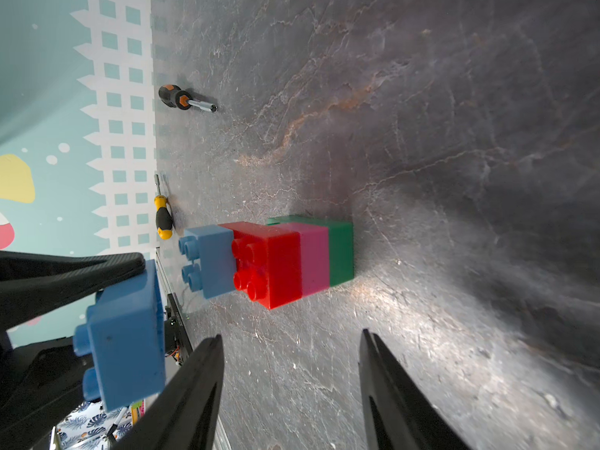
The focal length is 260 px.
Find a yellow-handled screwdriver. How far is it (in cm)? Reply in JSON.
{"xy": [165, 222], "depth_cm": 55.5}
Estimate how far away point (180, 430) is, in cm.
6.4
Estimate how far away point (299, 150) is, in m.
0.185
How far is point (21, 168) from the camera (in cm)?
59.2
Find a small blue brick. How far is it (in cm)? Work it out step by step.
Pixel: (206, 243)
Endpoints: (189, 264), (235, 259)
Size in pixels = sqrt((235 - 189)**2 + (264 - 259)**2) = 46 px
Physical size ~ 2.4 cm
Distance = focal length * physical size / size in pixels = 260 * 2.4 / 46 = 13.6 cm
